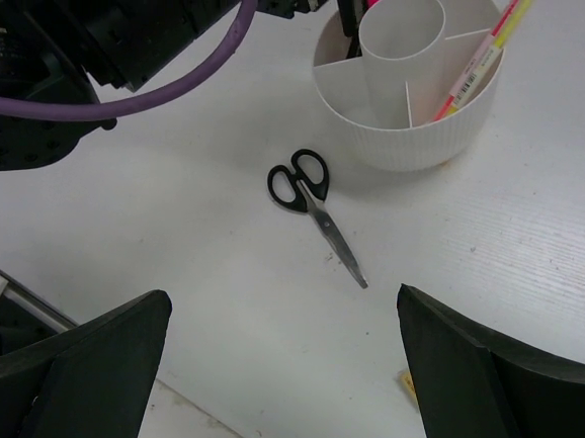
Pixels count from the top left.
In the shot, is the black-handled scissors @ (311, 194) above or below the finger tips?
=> above
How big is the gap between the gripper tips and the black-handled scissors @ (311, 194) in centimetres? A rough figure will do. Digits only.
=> 26
